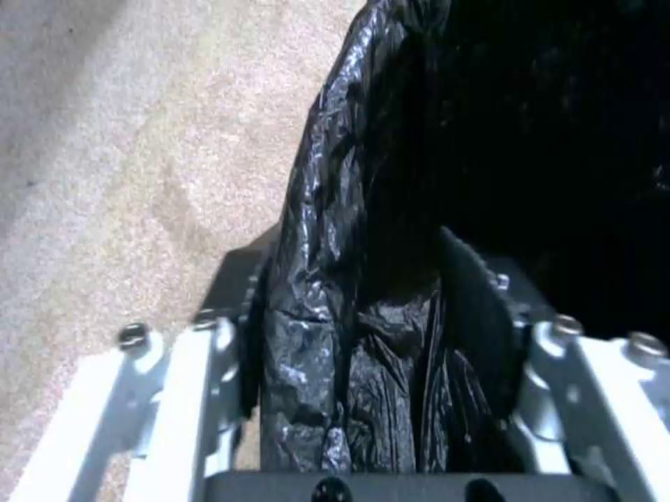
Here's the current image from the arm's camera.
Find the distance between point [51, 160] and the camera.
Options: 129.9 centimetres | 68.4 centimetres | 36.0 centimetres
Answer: 36.0 centimetres
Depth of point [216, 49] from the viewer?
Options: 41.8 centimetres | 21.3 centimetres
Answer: 41.8 centimetres
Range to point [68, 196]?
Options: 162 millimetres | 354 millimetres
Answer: 354 millimetres
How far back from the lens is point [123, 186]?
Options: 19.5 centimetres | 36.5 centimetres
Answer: 36.5 centimetres
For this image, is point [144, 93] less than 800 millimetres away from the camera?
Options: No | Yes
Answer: Yes
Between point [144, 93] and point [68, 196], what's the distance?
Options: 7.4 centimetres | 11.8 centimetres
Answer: 11.8 centimetres
